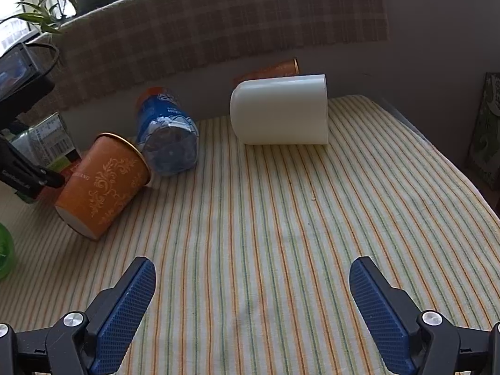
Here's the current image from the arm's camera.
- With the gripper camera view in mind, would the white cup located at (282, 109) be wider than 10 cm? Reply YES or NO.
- NO.
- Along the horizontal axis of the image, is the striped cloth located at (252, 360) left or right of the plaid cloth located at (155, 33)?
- Right.
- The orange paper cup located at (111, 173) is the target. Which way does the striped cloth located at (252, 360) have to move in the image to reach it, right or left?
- Left.
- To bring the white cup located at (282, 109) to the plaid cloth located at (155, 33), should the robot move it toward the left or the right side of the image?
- Left.
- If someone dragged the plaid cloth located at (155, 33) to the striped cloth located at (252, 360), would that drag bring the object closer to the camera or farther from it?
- Closer.
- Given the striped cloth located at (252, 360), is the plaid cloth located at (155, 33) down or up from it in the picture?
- Up.
